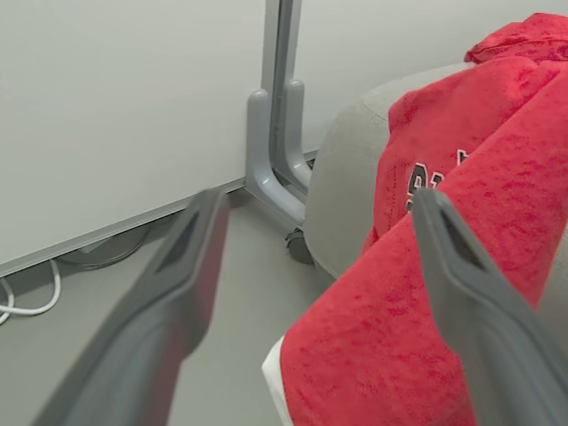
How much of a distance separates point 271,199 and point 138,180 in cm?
22.5

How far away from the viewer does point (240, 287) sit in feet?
2.560

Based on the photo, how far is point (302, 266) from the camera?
0.827m

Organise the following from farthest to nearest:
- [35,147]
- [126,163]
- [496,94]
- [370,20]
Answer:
[370,20] > [126,163] > [35,147] > [496,94]

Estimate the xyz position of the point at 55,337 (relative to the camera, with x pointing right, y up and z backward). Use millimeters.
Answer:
(-300, -163, -694)

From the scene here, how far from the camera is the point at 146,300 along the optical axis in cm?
8.0

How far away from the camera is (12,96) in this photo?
0.571 metres

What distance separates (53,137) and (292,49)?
0.379 m

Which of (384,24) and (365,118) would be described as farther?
(384,24)

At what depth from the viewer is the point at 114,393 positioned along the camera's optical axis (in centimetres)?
6.6

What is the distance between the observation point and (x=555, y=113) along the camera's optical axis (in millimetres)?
164

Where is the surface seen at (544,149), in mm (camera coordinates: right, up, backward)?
(90, 22, -160)

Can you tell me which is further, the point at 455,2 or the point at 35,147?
the point at 455,2

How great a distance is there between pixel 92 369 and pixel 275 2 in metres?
0.730

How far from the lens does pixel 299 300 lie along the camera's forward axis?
2.498ft

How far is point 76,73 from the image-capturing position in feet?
1.967

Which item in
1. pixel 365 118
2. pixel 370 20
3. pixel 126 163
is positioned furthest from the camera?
pixel 370 20

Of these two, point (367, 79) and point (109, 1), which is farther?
point (367, 79)

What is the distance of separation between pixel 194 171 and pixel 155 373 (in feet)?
2.434

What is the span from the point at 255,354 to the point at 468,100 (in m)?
0.544

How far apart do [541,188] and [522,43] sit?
1.153ft

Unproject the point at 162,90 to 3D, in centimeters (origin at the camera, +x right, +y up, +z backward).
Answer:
(-16.7, 16.9, -68.3)

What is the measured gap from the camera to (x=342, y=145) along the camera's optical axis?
575 mm
